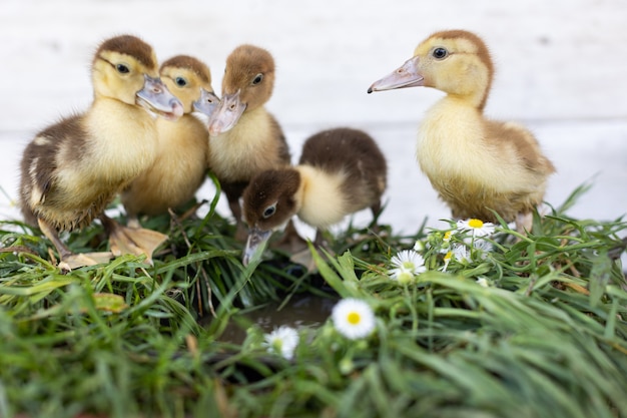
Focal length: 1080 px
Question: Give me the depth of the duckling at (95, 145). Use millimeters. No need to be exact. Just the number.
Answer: 518

